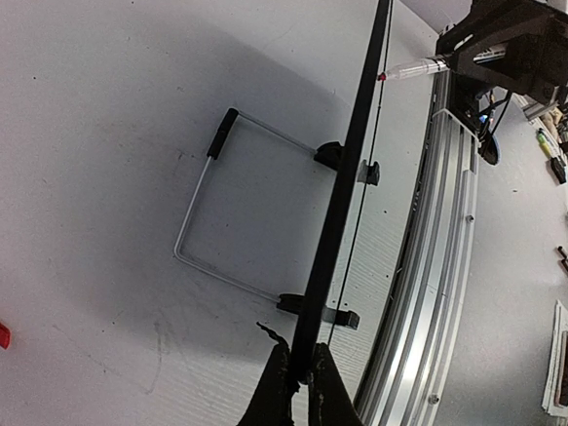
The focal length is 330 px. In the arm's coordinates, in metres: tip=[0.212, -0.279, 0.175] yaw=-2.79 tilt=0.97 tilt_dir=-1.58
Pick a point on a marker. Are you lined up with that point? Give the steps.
Marker: at (435, 64)
Spot straight below the gripper: (203, 336)
Gap right in the image ~ 0.080 m
Gap up in the image ~ 0.144 m
Image right, in the arm's axes = (cos(yaw), sin(yaw)) = (cos(-2.79), sin(-2.79)) = (-0.939, -0.344)
Image up, in the arm's axes = (-sin(yaw), cos(yaw)) = (0.344, -0.939)
Move = gap right * image right + gap up * image up = 0.080 * (-0.939, -0.344) + 0.144 * (0.344, -0.939) = (-0.026, -0.163) m
Target = tip + move = (0.212, -0.279) + (-0.026, -0.163) = (0.186, -0.442) m
Distance to move = sqrt((-0.026)**2 + (-0.163)**2) = 0.165 m
Lined up (within 0.02 m)? 0.165 >= 0.02, so no
